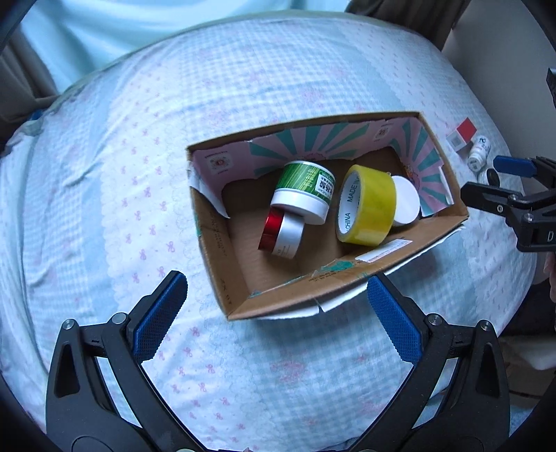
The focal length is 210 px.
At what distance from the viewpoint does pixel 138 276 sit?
24.4 cm

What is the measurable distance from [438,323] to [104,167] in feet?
1.480

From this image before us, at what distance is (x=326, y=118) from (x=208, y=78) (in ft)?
0.883

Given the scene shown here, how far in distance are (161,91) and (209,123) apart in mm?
154

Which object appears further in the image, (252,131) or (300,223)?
(300,223)

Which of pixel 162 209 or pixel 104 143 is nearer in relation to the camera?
pixel 162 209

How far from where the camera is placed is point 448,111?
361 mm

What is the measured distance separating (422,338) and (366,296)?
22.0 centimetres

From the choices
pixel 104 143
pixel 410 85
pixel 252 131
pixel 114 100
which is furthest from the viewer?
pixel 410 85

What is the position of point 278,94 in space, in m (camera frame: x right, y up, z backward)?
(0.001, 0.203, -0.328)

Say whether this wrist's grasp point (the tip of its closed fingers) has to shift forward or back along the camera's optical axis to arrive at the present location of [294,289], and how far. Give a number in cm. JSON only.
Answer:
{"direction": "forward", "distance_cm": 6.7}

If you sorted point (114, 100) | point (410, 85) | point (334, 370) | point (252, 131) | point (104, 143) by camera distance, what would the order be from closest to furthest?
point (252, 131) < point (334, 370) < point (104, 143) < point (114, 100) < point (410, 85)

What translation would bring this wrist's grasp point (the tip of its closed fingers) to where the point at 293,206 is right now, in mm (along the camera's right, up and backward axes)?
(15, 42, -90)

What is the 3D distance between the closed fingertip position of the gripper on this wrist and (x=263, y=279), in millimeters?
133

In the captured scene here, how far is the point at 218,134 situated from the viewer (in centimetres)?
30.3

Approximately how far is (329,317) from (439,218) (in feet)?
0.667

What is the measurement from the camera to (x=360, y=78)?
13.94 inches

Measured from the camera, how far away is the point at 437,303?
0.831 feet

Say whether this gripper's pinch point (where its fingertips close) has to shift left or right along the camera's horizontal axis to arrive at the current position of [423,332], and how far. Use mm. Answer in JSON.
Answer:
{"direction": "right", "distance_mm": 56}

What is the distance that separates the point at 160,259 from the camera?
25.3cm

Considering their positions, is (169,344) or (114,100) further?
(114,100)

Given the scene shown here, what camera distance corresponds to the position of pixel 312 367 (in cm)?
22.6

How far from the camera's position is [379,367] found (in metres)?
0.225

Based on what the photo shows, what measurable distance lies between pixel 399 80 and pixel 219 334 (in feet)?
1.949

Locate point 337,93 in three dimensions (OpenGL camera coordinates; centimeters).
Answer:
(10.8, 21.7, -33.6)

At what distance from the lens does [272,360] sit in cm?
22.9

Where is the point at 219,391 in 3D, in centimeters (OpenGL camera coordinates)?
(-8.1, -24.6, -21.1)
